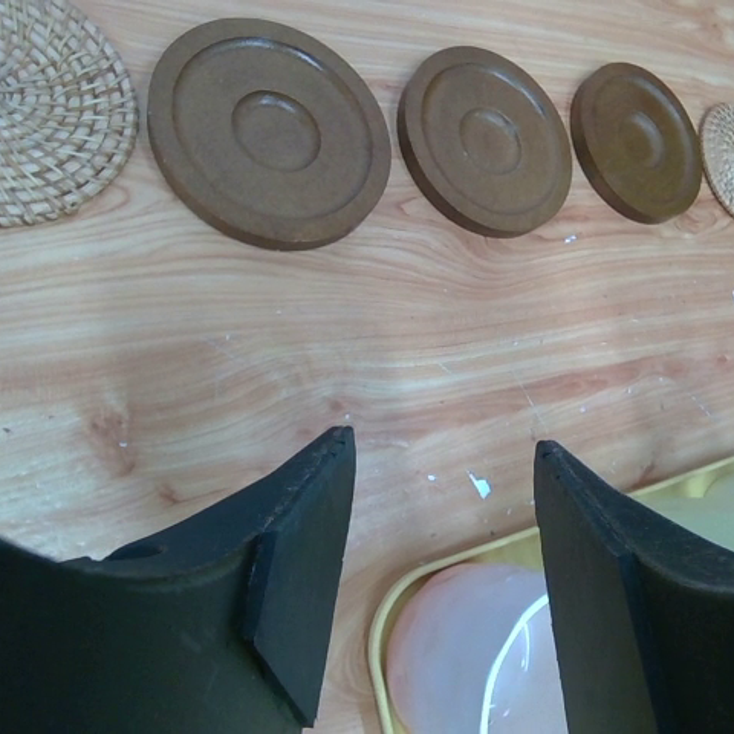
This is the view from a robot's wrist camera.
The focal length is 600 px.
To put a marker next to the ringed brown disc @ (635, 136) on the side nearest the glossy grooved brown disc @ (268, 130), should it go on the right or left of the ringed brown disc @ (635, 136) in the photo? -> Left
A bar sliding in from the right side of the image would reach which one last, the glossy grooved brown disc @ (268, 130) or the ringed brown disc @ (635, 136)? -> The glossy grooved brown disc
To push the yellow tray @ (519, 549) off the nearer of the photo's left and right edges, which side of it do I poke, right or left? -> Left
